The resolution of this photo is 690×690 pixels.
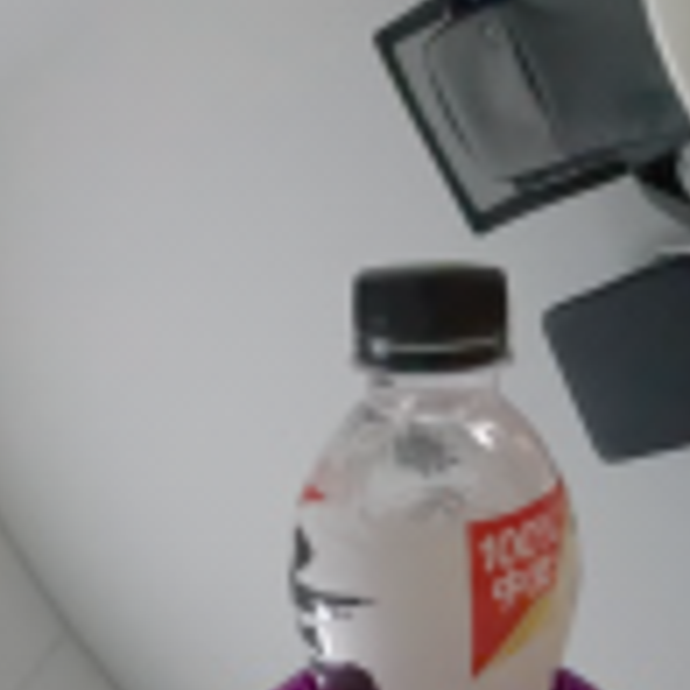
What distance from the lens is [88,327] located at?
1.587 metres

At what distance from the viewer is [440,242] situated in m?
1.390

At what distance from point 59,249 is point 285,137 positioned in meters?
0.692

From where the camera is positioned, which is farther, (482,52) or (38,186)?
(38,186)

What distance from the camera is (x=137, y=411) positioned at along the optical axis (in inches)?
63.29

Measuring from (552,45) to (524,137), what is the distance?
148 millimetres

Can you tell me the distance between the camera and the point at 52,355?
1624 millimetres

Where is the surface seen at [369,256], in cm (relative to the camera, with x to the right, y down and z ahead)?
(5.3, -20.6, 142.5)

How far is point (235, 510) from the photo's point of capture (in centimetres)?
161.5

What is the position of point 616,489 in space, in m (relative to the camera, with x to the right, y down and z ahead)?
(0.686, 0.358, 1.430)

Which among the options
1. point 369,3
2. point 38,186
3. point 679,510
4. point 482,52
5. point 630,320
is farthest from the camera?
point 38,186

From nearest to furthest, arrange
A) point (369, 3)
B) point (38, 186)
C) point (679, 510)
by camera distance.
point (369, 3), point (679, 510), point (38, 186)

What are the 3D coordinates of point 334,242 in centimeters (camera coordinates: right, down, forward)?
(-2.9, -24.0, 143.0)

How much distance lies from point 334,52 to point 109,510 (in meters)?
1.381

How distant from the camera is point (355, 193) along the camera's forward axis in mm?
1400

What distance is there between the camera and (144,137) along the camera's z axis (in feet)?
4.783

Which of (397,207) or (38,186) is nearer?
(397,207)

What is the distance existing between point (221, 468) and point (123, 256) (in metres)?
0.614

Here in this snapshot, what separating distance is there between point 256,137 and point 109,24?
0.591 metres

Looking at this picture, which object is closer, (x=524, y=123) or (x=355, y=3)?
(x=524, y=123)

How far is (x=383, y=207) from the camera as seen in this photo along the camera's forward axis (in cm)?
139.6

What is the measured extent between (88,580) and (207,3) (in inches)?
67.55

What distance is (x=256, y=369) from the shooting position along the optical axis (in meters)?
1.525
